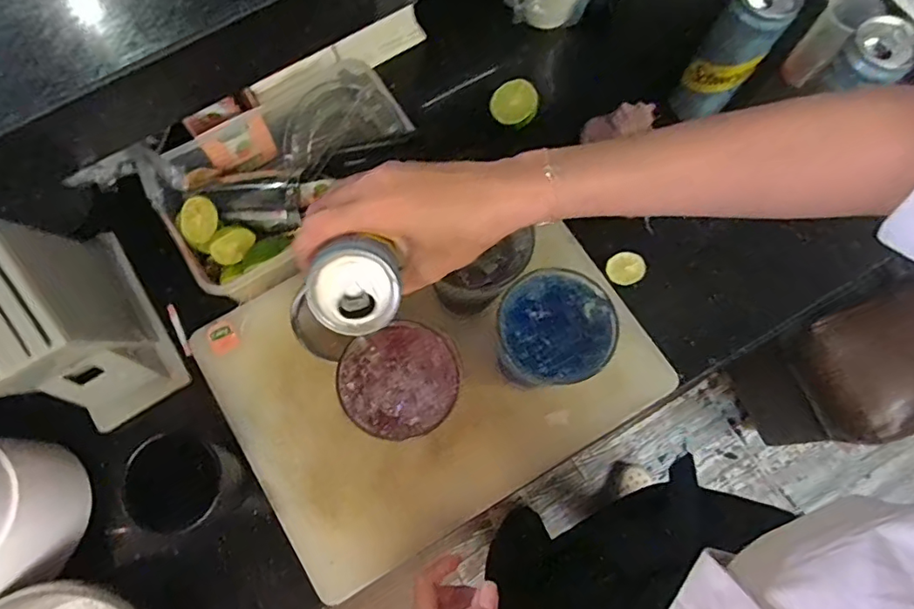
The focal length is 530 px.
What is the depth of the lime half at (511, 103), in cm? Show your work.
Endpoints: (488, 103), (540, 103)
Actual span ≈ 5.8 cm
Apparent span = 540 - 488 = 52 px
Distance from the camera = focal length · actual span / apparent span = 530 · 5.8 / 52 = 59.1 cm
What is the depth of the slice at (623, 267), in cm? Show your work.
Endpoints: (604, 269), (647, 269)
Actual span ≈ 4.5 cm
Apparent span = 647 - 604 = 43 px
Distance from the camera = focal length · actual span / apparent span = 530 · 4.5 / 43 = 55.5 cm
